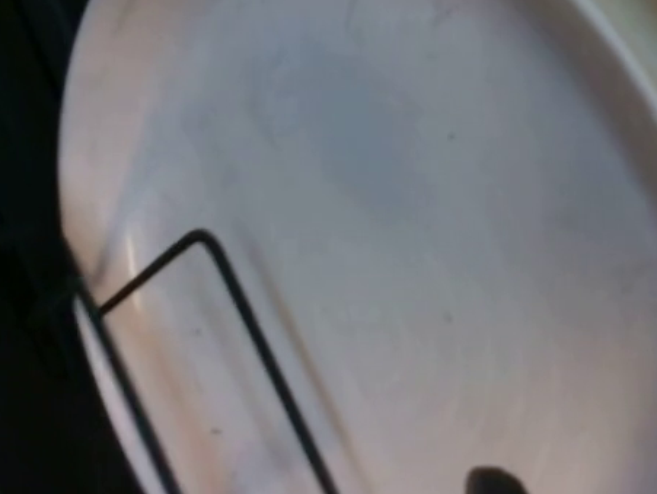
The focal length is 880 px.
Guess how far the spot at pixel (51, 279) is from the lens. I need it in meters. 0.260 meters or so.
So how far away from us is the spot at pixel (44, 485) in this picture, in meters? I'd estimate 0.242 meters.
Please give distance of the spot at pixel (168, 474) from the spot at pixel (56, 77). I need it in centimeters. 12.9 centimeters or so.
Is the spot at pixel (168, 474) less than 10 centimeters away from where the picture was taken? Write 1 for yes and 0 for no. 0
